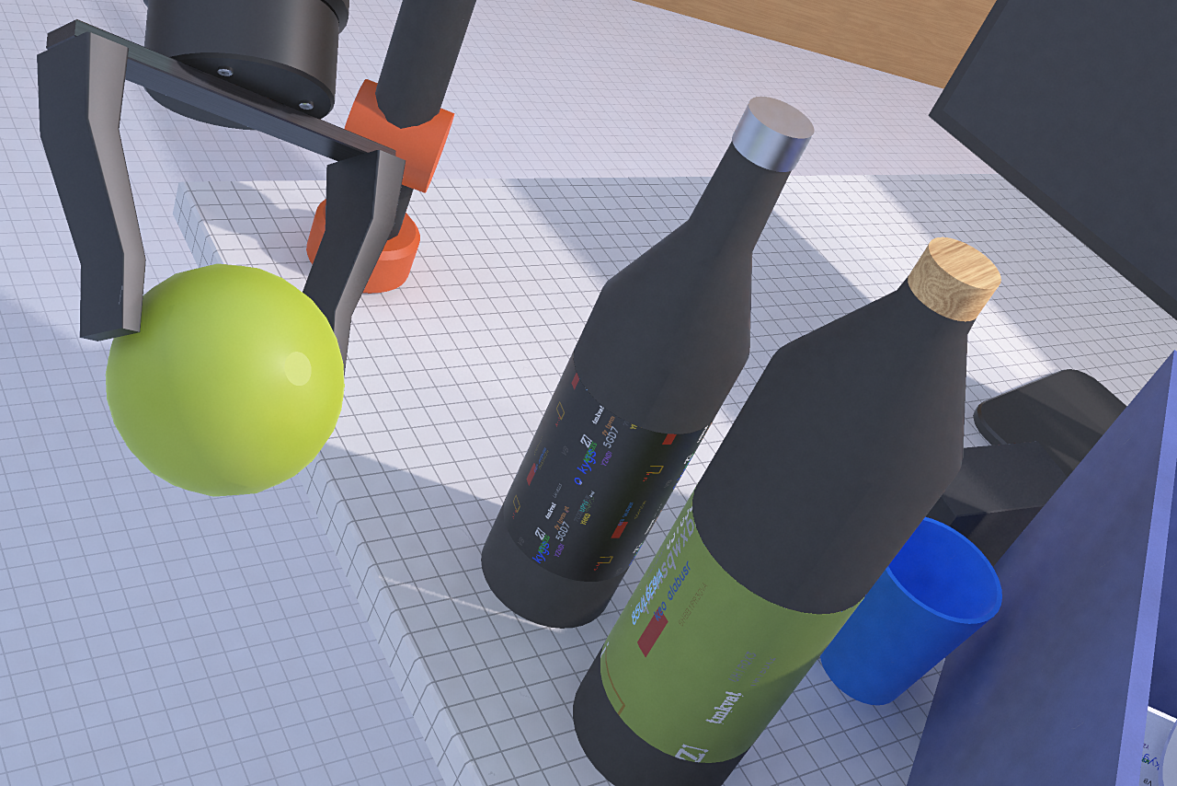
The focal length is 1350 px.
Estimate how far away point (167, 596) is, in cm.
141.0
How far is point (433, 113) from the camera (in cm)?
80.6
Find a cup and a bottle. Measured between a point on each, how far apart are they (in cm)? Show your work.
Cup: pixel (906, 626), depth ≈ 70.9 cm
Bottle: pixel (787, 529), depth ≈ 54.1 cm
Difference in the image plane ≈ 11.0 cm
Depth difference = 70.9 - 54.1 = 16.8 cm
Straight-line distance = √(difference in the image plane² + depth difference²) = √(11.0² + 16.8²) = 20.1 cm
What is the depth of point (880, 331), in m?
0.513
